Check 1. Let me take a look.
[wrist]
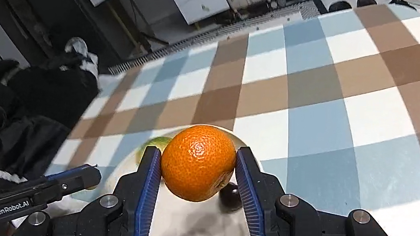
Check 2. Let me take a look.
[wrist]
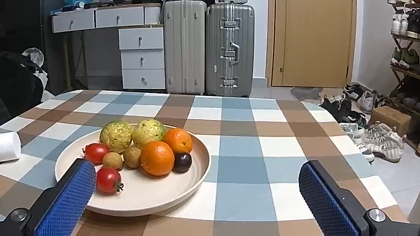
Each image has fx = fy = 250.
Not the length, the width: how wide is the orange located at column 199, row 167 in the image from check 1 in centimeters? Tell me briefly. Approximately 3.7 cm.
